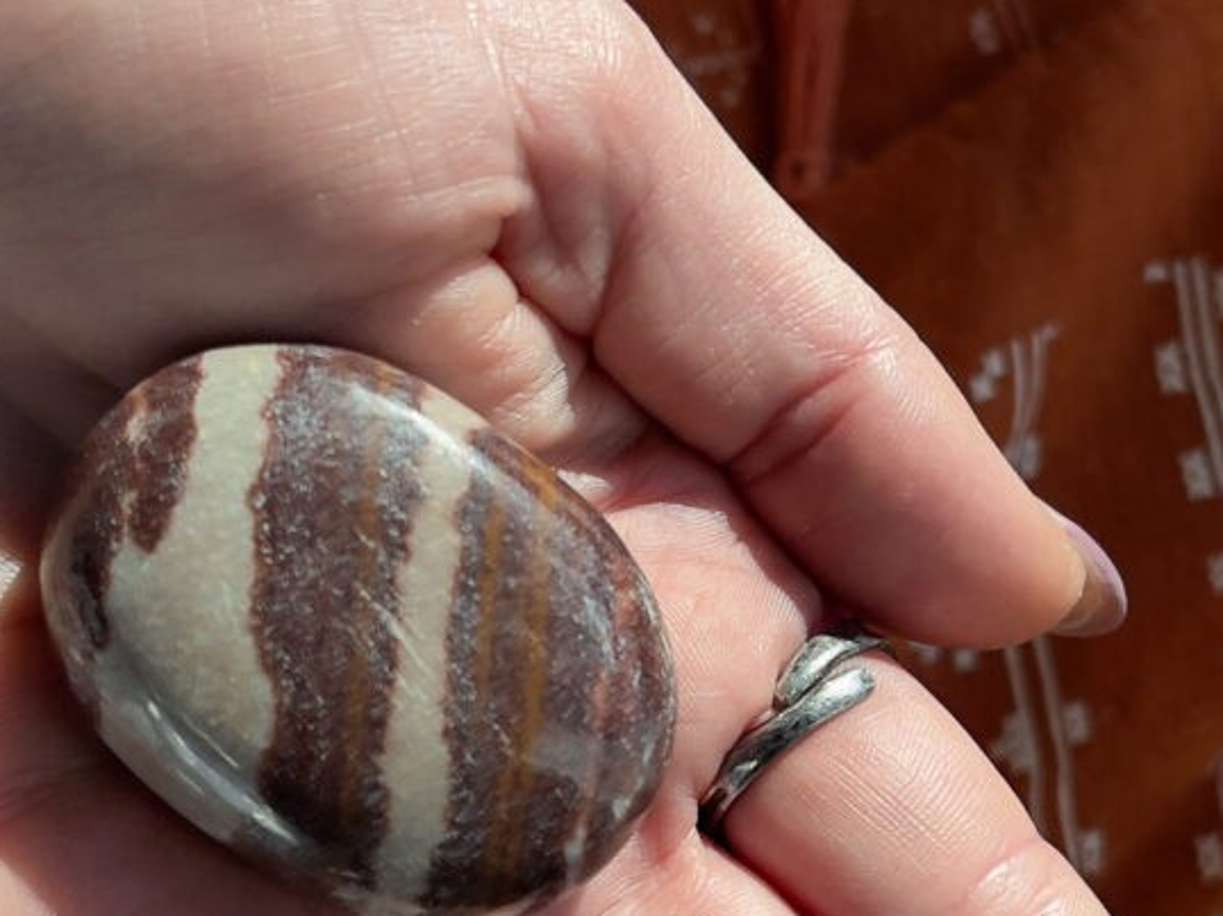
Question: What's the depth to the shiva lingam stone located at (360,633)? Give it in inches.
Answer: 9.1

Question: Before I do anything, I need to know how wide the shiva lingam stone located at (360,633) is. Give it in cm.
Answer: 3.9

